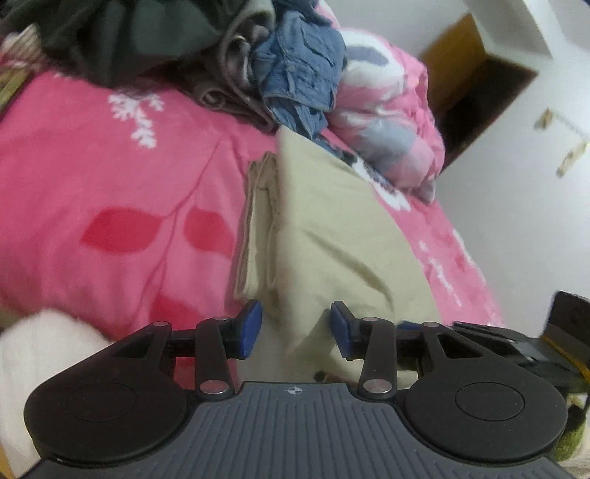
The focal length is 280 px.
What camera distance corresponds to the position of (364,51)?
0.56 meters

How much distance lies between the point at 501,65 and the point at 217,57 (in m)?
3.17

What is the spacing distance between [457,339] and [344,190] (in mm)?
217

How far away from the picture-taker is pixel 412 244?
1.719ft

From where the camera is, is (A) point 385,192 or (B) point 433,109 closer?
(A) point 385,192

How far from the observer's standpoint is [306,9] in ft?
1.27

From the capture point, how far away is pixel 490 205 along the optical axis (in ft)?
5.46

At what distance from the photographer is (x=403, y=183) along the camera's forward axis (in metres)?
0.74

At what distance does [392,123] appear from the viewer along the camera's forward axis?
69.6 cm

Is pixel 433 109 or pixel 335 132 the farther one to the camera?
pixel 433 109

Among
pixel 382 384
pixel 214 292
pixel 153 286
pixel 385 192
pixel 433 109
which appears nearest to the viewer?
pixel 382 384

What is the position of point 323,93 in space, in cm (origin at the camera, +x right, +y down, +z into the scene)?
(5.3, -28.6, 47.2)

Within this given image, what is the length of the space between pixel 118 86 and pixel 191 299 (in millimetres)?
277

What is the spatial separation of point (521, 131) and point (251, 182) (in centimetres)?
239.3

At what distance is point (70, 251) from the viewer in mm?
126

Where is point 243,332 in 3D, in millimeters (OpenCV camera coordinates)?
(-19, 33, 97)

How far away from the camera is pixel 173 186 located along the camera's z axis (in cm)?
21.5
